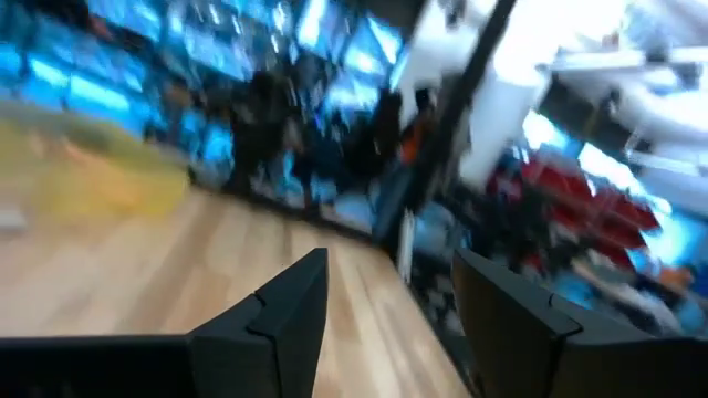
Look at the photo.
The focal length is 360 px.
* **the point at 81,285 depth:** 34 cm
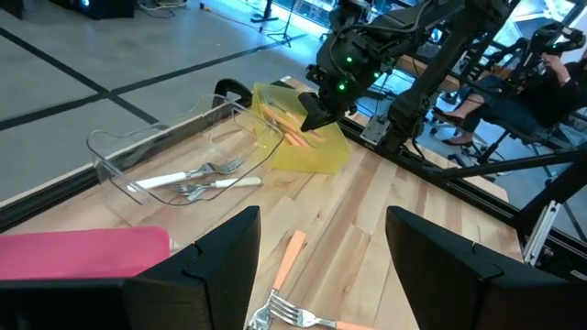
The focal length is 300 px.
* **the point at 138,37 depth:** 279 cm
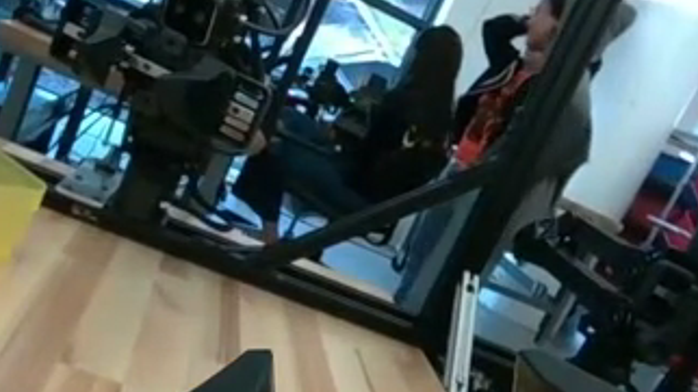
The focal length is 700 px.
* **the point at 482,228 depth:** 81 cm
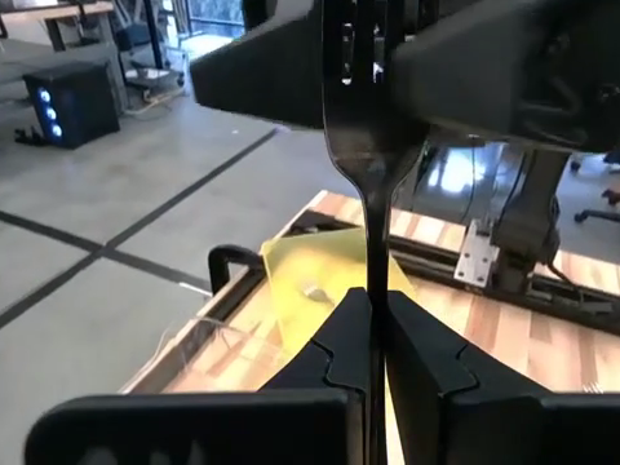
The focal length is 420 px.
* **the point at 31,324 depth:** 171 cm
